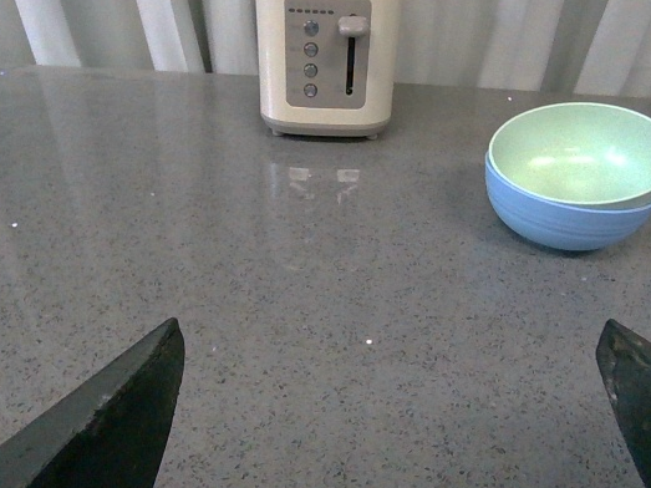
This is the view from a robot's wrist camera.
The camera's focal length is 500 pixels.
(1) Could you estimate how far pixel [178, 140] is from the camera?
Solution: Approx. 56.6 centimetres
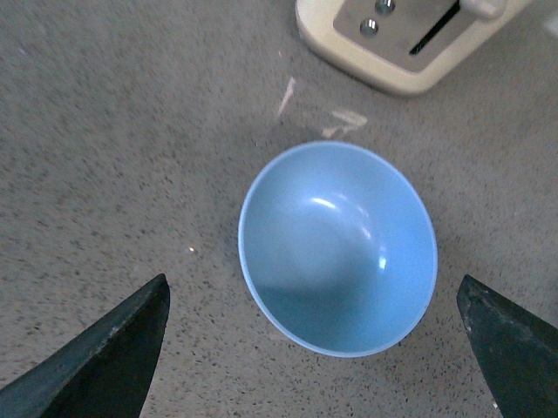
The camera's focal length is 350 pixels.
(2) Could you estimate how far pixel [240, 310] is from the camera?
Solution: Approx. 25.3 centimetres
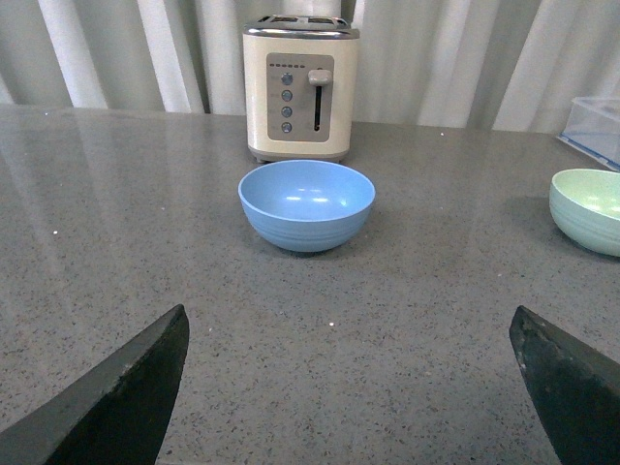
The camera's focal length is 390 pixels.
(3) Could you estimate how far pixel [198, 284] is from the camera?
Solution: Approx. 34.2 centimetres
